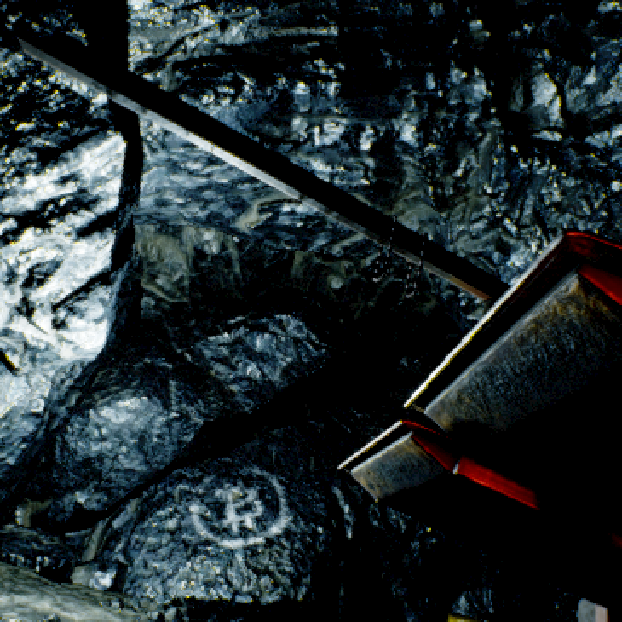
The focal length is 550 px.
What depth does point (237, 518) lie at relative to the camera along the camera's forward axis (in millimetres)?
9565

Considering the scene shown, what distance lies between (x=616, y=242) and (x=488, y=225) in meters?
5.52

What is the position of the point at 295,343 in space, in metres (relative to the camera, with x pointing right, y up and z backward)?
(-0.35, -0.68, -10.92)

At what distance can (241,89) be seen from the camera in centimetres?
545

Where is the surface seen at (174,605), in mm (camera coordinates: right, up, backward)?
(-2236, -4834, -8320)

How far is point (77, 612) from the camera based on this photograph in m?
6.29

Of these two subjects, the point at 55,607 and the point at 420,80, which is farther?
the point at 55,607

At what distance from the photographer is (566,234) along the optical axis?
1611mm

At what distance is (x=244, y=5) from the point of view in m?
4.85

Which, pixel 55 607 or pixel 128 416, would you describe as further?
pixel 128 416

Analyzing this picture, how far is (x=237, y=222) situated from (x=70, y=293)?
2829 mm

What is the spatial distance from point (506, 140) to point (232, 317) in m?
6.51

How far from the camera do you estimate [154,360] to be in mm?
10432

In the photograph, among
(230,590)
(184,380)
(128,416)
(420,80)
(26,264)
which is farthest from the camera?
(184,380)

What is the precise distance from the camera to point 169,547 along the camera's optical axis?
9039mm

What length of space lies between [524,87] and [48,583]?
8.61m

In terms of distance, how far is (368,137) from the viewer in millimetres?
6312

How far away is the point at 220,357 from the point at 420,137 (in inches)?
246

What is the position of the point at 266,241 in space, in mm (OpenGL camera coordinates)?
(-715, 1033, -8407)

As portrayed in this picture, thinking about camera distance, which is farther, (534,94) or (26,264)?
(534,94)

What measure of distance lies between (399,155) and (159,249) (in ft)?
16.0

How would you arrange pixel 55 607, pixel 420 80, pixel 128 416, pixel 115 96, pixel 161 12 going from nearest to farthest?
pixel 115 96, pixel 161 12, pixel 420 80, pixel 55 607, pixel 128 416

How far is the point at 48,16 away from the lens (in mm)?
3558
